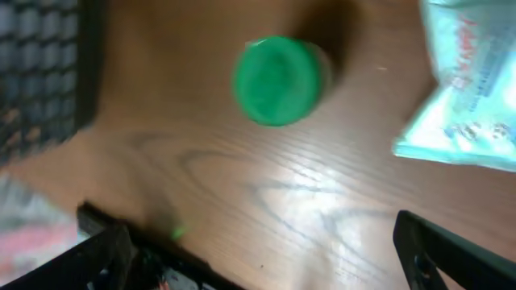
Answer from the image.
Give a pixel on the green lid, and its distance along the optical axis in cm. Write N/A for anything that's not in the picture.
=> (276, 80), 18.3 centimetres
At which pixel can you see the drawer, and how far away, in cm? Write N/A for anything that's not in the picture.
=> N/A
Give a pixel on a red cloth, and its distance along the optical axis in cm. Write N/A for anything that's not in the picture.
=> N/A
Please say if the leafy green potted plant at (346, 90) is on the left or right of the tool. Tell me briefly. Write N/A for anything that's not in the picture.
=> N/A
